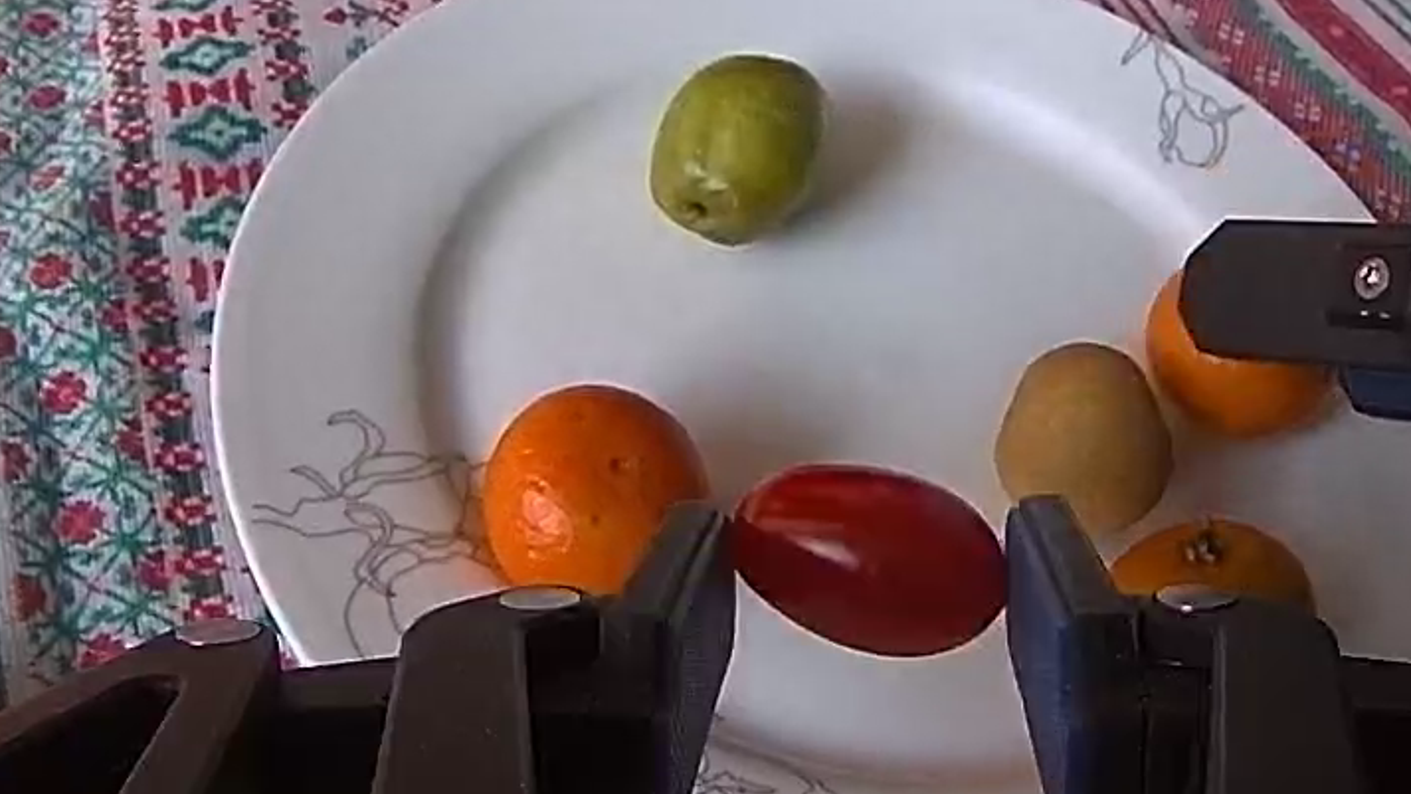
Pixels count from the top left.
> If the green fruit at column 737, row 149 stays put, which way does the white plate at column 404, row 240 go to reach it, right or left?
Right
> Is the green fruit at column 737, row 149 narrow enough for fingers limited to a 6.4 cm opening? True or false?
True
